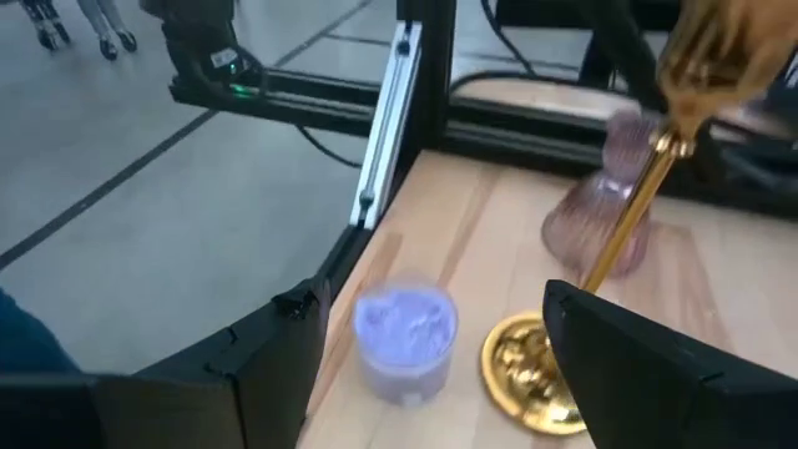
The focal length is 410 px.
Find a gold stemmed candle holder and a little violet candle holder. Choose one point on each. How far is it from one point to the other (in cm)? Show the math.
Gold stemmed candle holder: at (530, 367), depth ≈ 21.3 cm
Little violet candle holder: at (405, 339), depth ≈ 19.9 cm
Gap in the image plane ≈ 6.9 cm
Depth gap = 21.3 − 19.9 = 1.4 cm
Total distance = √(gap in the image plane² + depth gap²) = √(6.9² + 1.4²) = 7.0 cm
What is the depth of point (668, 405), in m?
0.063
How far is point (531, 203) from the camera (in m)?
0.321
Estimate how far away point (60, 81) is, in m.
2.330
